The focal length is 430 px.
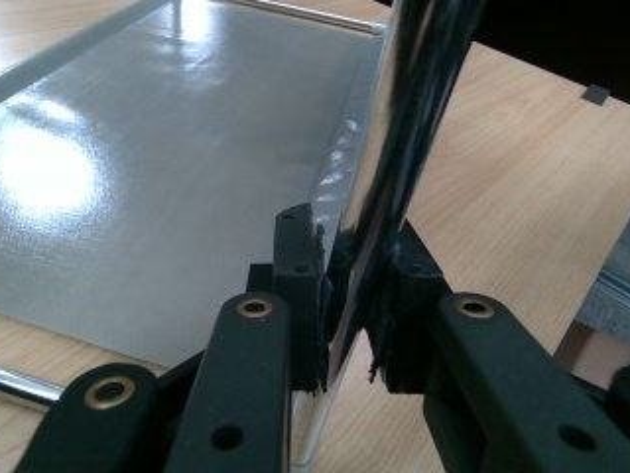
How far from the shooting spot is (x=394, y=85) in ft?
0.220

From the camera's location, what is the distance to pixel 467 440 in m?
0.069

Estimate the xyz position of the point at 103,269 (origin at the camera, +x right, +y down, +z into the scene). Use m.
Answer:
(-0.101, 0.016, 0.199)

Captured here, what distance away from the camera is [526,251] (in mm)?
259

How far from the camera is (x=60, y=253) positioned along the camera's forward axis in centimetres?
20.1

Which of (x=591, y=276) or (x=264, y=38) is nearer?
(x=591, y=276)

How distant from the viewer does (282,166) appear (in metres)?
0.281

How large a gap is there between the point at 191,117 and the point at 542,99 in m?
0.343

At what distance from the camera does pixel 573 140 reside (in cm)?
37.6

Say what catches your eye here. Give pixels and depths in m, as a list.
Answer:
- slippery chrome corner post [390,166]: 0.073 m

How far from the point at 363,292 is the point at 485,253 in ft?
0.611

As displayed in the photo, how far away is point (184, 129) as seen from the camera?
29.3 cm

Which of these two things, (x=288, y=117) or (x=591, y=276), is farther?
(x=288, y=117)

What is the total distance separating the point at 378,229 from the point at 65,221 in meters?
0.198

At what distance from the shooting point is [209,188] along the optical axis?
0.832ft

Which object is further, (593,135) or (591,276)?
(593,135)

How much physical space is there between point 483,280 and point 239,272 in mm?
131

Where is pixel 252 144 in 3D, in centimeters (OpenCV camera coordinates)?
(-4.3, -6.3, 29.4)
